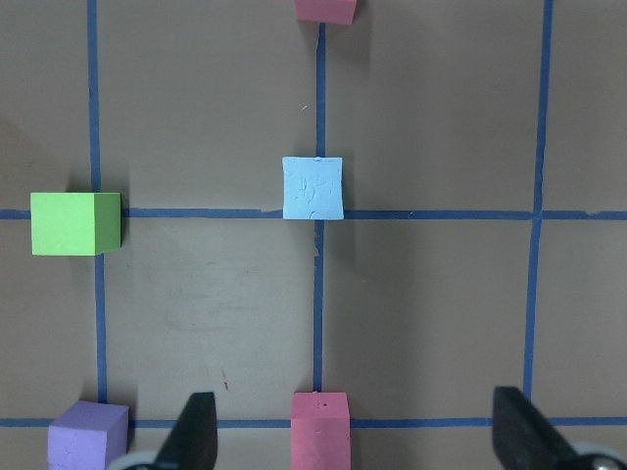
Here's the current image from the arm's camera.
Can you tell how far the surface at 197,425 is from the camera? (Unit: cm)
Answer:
About 12.6 cm
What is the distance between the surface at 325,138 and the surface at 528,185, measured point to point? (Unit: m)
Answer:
About 0.228 m
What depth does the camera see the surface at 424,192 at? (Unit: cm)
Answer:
About 49.7 cm
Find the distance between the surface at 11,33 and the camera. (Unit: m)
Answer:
About 0.472 m
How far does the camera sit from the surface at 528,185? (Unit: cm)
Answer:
About 49.9 cm
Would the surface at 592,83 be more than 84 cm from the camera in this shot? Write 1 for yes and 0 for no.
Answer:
0
